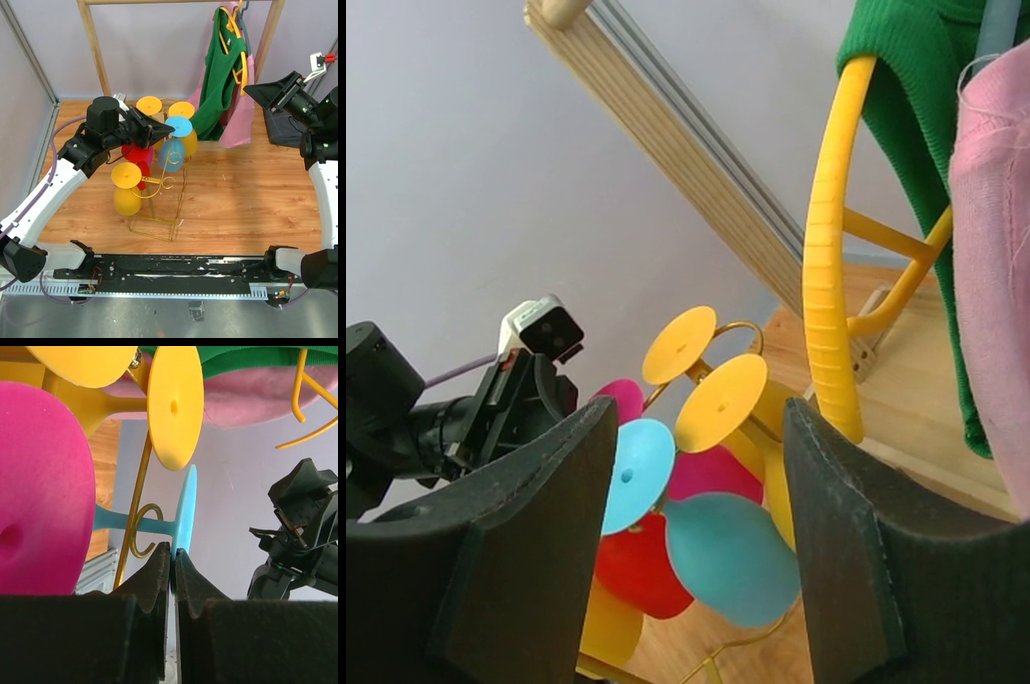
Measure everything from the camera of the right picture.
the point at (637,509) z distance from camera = 31.3 centimetres
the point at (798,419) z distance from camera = 12.5 centimetres
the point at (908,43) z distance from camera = 14.9 centimetres
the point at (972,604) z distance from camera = 4.5 centimetres
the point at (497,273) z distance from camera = 86.1 centimetres
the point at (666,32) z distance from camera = 82.9 centimetres
